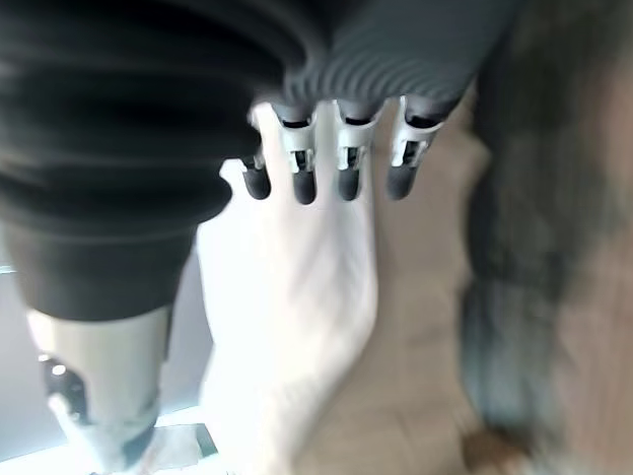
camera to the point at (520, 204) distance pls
The point at (520, 204) sits about 61.3 cm away.
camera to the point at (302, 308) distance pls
The point at (302, 308) sits about 38.0 cm away.
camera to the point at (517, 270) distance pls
The point at (517, 270) sits about 62.4 cm away.
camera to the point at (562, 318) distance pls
The point at (562, 318) sits about 55.2 cm away.
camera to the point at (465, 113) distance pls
The point at (465, 113) sits about 48.3 cm away.
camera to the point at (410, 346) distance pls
The point at (410, 346) sits about 47.3 cm away.
